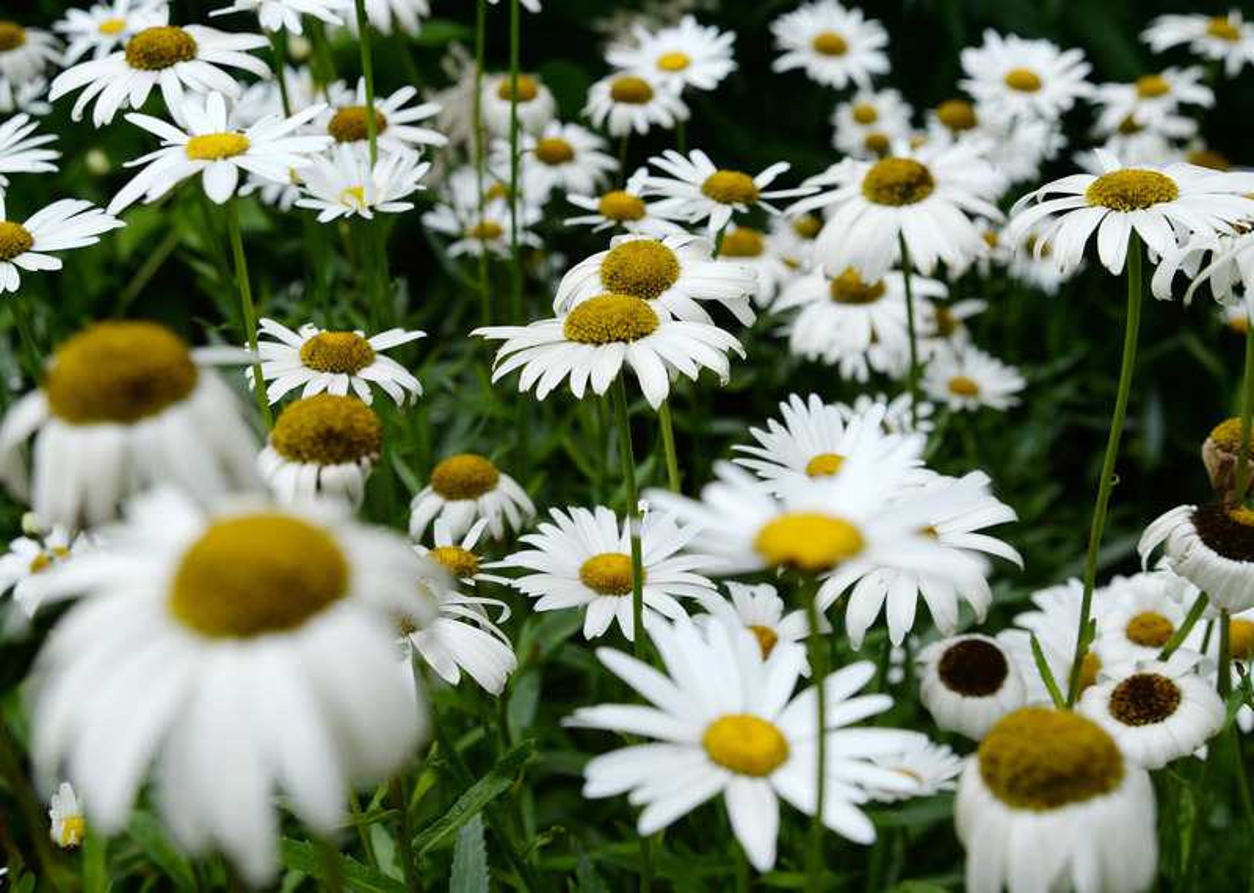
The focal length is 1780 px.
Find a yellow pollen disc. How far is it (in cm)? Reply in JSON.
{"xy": [257, 577], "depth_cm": 29.2}
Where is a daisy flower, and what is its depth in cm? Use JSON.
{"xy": [229, 671], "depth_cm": 28.8}
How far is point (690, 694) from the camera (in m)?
0.346
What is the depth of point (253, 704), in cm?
28.4
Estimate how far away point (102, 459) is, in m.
0.319
